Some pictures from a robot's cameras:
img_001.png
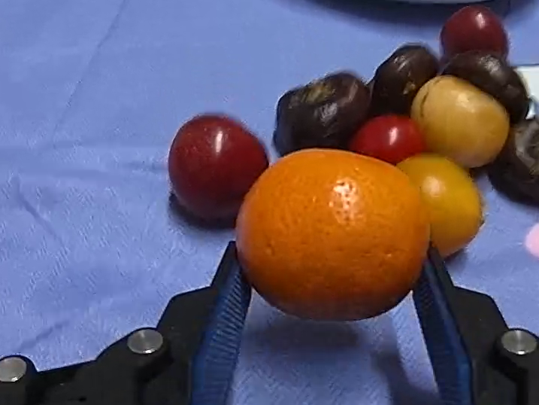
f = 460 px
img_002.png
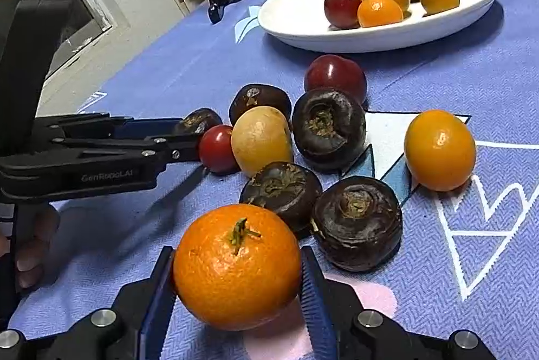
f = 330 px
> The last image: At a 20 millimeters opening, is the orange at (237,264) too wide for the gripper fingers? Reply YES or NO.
YES.
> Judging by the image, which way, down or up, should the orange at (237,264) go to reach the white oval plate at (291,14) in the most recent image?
Up.
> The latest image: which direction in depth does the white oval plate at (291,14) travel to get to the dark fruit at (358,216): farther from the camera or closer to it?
Closer.
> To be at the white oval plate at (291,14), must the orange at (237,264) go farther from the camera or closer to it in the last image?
Farther.
